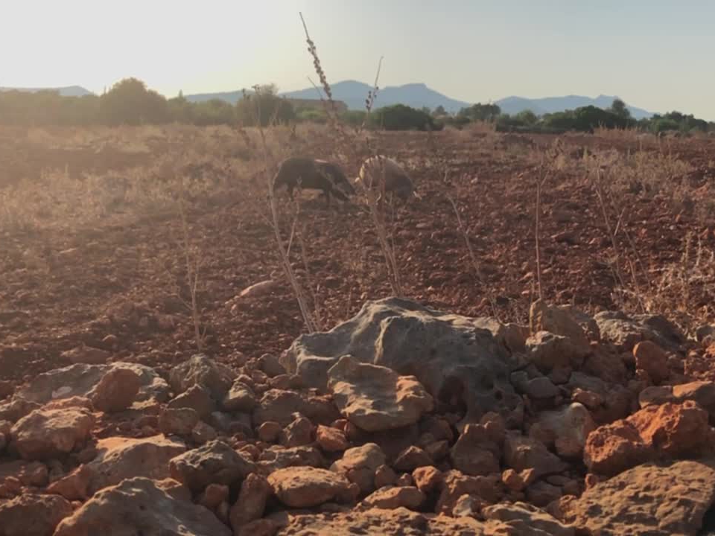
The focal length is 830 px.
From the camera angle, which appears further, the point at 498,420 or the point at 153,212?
the point at 153,212

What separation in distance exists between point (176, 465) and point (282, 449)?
15.6 inches

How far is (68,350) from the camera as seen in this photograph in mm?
4856

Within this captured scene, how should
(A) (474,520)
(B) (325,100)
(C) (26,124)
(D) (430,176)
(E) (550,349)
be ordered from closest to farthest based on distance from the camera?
(A) (474,520), (E) (550,349), (B) (325,100), (D) (430,176), (C) (26,124)

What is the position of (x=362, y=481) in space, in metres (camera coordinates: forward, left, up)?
(2.23, -0.01, -0.58)

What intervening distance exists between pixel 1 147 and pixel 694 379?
16.9m

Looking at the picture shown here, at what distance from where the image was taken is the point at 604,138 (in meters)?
18.9

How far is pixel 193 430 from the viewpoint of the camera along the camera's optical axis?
2.53 metres

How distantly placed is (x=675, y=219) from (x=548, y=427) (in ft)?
19.9

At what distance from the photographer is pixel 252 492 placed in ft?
6.73

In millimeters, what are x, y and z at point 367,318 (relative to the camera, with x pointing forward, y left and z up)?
(3211, -39, -198)

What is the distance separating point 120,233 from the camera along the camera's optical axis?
27.5 ft

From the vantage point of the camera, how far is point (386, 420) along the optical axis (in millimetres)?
2464

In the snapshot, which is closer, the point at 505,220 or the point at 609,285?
the point at 609,285

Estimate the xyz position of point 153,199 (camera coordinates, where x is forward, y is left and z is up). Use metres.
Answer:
(10.05, 2.48, 0.83)

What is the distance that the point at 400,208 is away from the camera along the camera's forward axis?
31.5ft

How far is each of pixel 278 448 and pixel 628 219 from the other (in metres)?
6.32

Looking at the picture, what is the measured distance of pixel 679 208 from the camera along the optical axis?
8.37 meters

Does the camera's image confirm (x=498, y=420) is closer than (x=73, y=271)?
Yes

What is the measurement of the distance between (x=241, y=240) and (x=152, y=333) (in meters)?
2.97

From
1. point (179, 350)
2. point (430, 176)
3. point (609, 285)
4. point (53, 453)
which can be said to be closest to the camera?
point (53, 453)

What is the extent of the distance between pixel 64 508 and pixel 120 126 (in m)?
25.5

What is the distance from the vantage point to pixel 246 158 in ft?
48.7
